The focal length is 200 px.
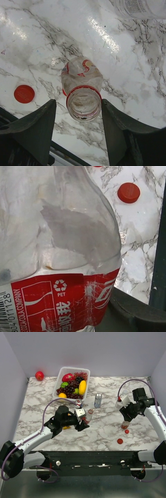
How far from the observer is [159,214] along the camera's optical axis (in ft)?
1.253

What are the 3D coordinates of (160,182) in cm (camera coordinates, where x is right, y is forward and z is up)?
(15.1, 41.2, 13.2)

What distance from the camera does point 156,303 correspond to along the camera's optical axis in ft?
1.054

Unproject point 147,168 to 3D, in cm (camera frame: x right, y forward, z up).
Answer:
(13.1, 42.2, 16.5)

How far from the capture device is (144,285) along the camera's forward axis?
323 millimetres

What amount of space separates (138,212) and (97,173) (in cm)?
11.3

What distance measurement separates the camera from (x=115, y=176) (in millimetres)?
401

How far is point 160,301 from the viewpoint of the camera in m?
0.323

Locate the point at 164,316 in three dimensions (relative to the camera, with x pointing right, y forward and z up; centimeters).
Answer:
(2.8, 7.2, -2.3)

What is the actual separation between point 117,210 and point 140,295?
154mm

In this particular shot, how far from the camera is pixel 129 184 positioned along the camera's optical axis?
0.382 meters

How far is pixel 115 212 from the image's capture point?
36.8 centimetres

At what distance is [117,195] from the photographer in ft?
1.259

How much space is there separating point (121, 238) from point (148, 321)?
29.7cm

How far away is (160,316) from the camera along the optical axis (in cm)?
7.0

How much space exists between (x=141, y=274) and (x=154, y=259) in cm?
3.8
